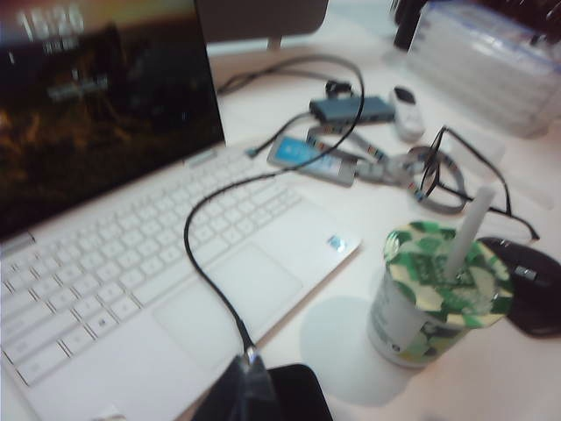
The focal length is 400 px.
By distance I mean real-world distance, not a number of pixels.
Prompt: I'm wondering how far the spot at (44, 194) is from the spot at (11, 40). No need to be exact.
Response: I get 124 mm.

Prompt: How far is the spot at (221, 207) from me, looking through this camera? No need to be exact.
Response: It's roughly 406 mm from the lens.

Prompt: Give me the range from the camera to the spot at (234, 213). No need to be exact.
Response: Roughly 403 mm from the viewpoint.

